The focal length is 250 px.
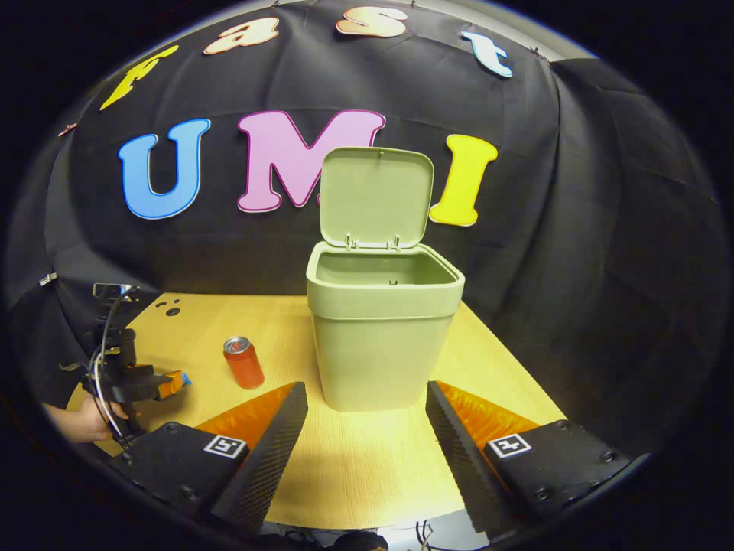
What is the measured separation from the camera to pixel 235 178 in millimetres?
501

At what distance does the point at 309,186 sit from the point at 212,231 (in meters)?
0.305

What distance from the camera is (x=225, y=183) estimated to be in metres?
0.501

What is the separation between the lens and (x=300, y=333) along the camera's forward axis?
61.4 centimetres

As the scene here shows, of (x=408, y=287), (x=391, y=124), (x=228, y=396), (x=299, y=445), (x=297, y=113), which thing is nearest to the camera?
(x=408, y=287)

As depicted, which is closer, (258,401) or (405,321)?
(258,401)

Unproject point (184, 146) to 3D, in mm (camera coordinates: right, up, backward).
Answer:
(-456, 375, -402)

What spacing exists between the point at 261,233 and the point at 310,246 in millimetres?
140

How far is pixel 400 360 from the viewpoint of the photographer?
1.097ft

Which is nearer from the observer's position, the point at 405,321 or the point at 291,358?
the point at 405,321

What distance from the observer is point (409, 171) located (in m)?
0.389

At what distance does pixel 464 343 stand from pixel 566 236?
533 mm

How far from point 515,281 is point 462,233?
0.333 metres

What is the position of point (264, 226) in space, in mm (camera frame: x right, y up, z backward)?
(-267, 148, -595)

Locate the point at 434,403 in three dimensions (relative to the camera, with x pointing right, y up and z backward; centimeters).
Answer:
(3.9, -8.2, -11.8)

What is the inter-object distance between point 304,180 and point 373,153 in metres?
0.237

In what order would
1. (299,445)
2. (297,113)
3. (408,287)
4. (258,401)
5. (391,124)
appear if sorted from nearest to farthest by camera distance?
1. (258,401)
2. (408,287)
3. (299,445)
4. (297,113)
5. (391,124)

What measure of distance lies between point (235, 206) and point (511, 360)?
2.787 feet

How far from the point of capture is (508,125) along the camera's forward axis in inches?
19.40

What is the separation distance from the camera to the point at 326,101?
1.419 feet

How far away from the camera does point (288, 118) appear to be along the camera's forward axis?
0.440 meters

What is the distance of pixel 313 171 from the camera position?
0.529m

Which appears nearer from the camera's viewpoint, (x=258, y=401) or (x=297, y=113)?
(x=258, y=401)
